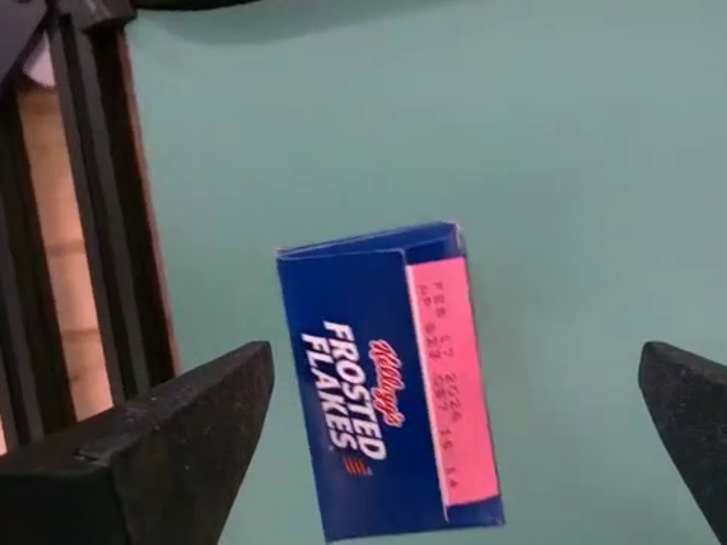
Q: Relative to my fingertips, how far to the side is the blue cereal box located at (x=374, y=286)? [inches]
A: 0.7 inches left
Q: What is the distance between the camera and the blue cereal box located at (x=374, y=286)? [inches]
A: 4.2 inches
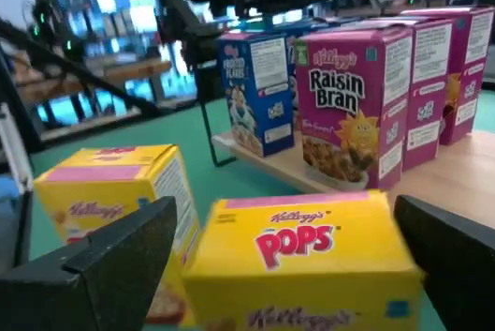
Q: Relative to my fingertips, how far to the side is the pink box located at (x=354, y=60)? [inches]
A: 1.8 inches right
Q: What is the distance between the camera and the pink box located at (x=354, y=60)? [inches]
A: 7.7 inches
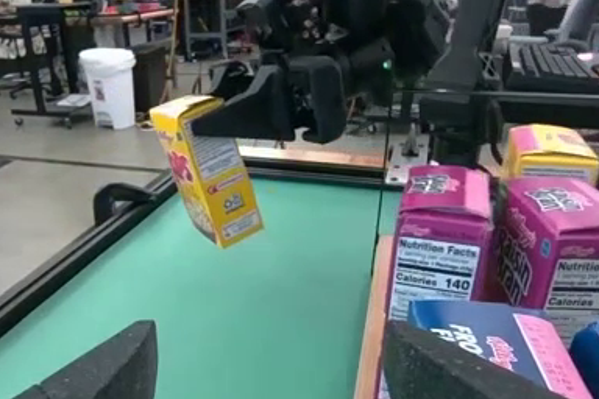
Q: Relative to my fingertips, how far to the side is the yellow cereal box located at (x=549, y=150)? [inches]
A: 6.9 inches right
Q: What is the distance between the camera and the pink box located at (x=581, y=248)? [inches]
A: 8.1 inches
